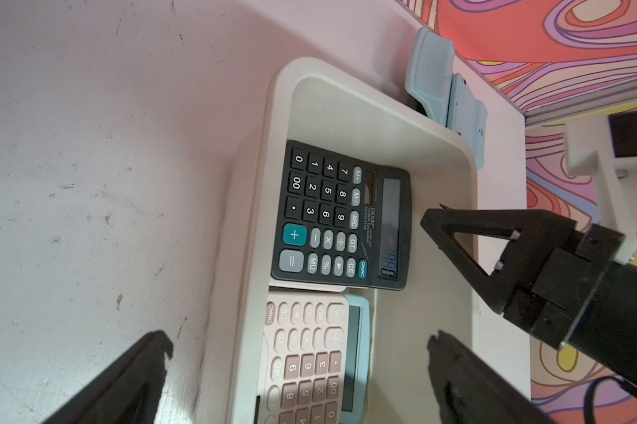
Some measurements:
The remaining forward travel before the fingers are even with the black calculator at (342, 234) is 6.3 inches.
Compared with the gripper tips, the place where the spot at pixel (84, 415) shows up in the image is lower.
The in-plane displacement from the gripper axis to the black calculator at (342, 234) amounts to 1.8 inches to the right and 2.7 inches down.
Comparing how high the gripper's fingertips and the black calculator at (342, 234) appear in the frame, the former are lower.
